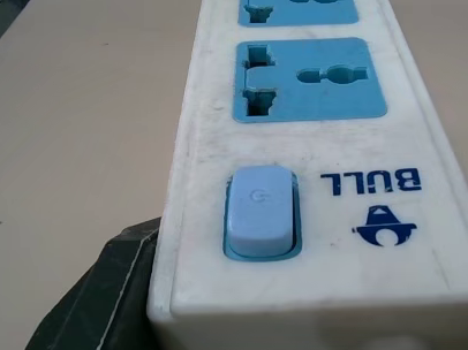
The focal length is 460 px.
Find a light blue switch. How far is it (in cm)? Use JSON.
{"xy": [258, 226], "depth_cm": 6.9}
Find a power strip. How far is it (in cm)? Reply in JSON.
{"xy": [325, 255], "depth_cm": 7.0}
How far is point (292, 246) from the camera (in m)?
0.071
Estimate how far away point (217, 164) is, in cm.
8.3
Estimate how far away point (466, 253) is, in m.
0.070
